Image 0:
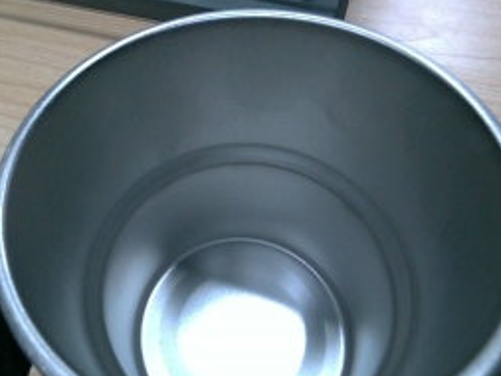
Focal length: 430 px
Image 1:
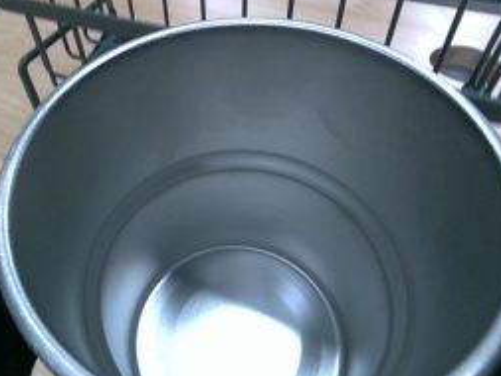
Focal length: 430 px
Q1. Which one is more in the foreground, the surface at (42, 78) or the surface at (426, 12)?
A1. the surface at (42, 78)

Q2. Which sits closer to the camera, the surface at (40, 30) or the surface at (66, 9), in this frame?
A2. the surface at (66, 9)

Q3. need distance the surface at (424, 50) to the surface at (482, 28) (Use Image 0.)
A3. 36 millimetres

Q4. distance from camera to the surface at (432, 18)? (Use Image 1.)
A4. 379 millimetres

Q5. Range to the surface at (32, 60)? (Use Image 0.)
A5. 207 millimetres

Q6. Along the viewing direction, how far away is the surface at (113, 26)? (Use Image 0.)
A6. 223 millimetres

